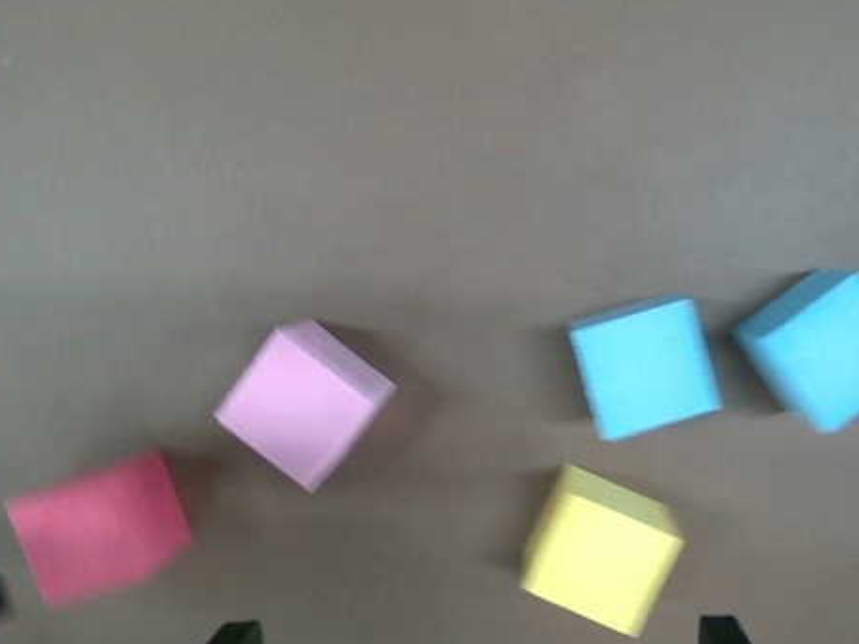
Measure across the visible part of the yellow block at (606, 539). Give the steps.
Real size ≈ 7.5 cm
Edges: (574, 611), (629, 490)
Size in pixels = √((629 − 574)² + (611 − 490)²) = 133 px
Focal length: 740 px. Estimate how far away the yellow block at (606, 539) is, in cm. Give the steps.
Distance = focal length × real size / size in pixels = 740 × 7.5 / 133 = 41.7 cm
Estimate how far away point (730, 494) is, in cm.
44.5
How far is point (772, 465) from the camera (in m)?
0.442
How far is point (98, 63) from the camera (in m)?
0.421
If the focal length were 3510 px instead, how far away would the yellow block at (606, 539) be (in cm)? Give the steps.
Distance = focal length × real size / size in pixels = 3510 × 7.5 / 133 = 197.9 cm
